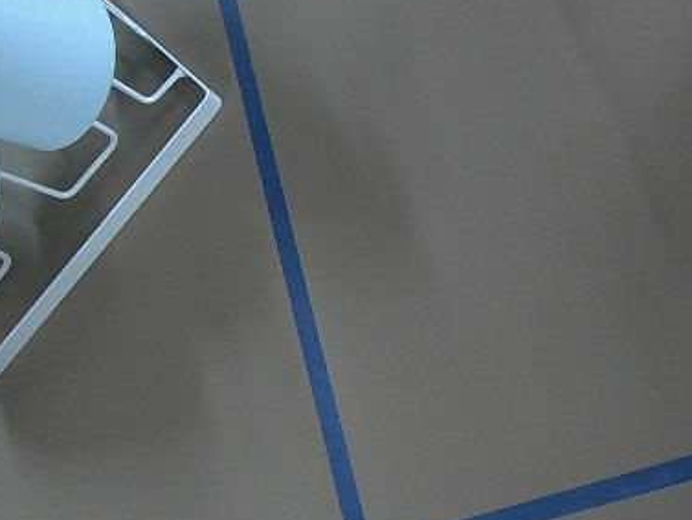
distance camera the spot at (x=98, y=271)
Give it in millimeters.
461 mm
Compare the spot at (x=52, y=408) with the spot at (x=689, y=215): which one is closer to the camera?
The spot at (x=689, y=215)
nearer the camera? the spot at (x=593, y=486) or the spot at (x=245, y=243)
The spot at (x=593, y=486)
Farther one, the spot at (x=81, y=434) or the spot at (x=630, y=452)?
The spot at (x=81, y=434)
